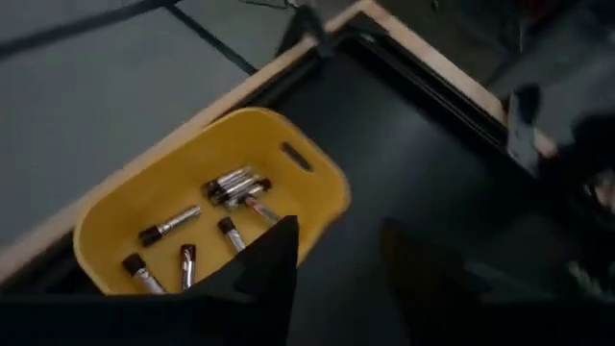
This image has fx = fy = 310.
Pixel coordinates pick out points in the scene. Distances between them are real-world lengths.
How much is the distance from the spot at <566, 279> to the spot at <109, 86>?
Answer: Around 143.4 cm
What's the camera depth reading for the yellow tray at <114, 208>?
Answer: Around 17.6 cm
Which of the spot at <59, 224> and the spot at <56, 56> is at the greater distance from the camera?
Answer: The spot at <56, 56>
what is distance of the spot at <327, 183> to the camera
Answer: Around 23.3 cm
